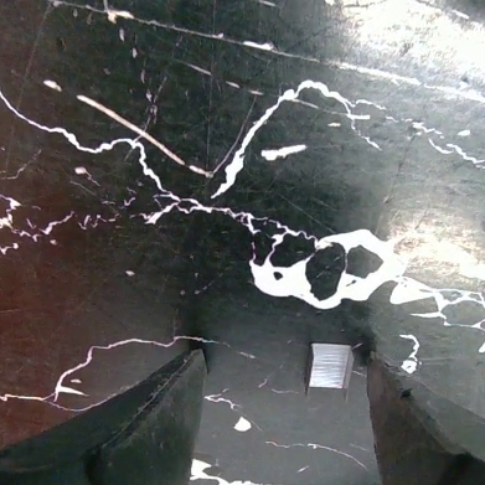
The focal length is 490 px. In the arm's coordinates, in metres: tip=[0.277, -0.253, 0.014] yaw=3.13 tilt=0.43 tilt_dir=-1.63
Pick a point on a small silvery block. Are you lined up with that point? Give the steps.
Small silvery block: at (330, 369)
Going straight down, the gripper lands at: (284, 359)
Error right in the picture ~ 0.015 m
Error up in the picture ~ -0.004 m
Picture right, in the arm's axes = (cos(yaw), sin(yaw)) = (cos(3.13), sin(3.13)) = (-1.000, 0.012)
Picture up, in the arm's axes = (-sin(yaw), cos(yaw)) = (-0.012, -1.000)
Move = error right * picture right + error up * picture up = 0.015 * (-1.000, 0.012) + (-0.004) * (-0.012, -1.000) = (-0.015, 0.004) m
Target = tip + move = (0.277, -0.253) + (-0.015, 0.004) = (0.262, -0.249) m
Distance to move = sqrt((-0.015)**2 + 0.004**2) = 0.016 m
Lined up (within 0.02 m)? 0.016 < 0.02, so yes
